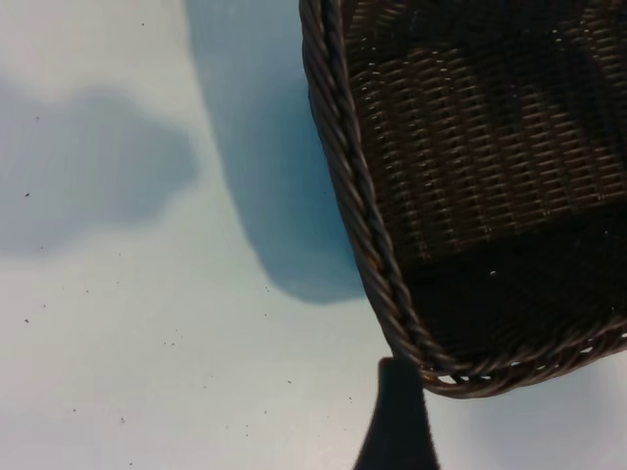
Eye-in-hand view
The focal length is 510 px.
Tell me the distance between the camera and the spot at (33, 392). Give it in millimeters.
Roughly 266 millimeters
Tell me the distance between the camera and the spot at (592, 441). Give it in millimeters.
Roughly 362 millimeters
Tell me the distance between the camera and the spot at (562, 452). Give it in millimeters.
Roughly 354 millimeters
